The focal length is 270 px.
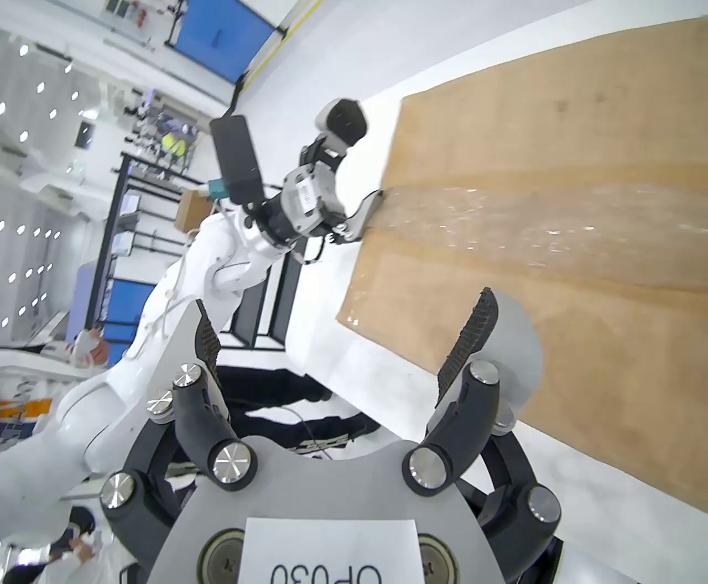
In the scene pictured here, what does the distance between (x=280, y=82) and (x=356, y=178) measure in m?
2.861

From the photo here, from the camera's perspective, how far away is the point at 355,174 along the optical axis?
1.834ft

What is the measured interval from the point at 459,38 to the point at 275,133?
1.840m

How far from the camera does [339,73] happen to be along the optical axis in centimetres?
186.4

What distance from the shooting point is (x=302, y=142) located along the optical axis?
2090 mm

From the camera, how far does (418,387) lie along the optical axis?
372 millimetres

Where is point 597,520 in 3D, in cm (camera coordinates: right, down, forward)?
(23.0, 21.3, 20.1)

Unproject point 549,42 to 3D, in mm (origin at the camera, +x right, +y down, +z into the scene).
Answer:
(275, -315, 306)

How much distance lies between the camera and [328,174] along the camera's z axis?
0.983 ft

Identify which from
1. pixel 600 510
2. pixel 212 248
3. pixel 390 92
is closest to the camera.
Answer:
pixel 600 510

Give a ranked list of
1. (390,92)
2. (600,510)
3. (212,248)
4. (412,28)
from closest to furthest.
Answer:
(600,510), (212,248), (390,92), (412,28)

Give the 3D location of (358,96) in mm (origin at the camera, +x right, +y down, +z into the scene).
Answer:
(103, -1199, 1663)

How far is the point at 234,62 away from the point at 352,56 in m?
2.369

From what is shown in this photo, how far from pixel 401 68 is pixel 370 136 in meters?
1.272

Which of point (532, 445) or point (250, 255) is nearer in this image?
point (532, 445)

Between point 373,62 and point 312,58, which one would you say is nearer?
point 373,62

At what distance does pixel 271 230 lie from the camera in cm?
32.0

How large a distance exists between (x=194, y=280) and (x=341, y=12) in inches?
107.92

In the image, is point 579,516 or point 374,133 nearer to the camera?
point 579,516

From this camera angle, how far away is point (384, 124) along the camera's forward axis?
51.9 centimetres

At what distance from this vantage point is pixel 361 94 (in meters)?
1.640

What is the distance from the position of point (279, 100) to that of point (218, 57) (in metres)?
1.467

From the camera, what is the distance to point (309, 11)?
241.6cm
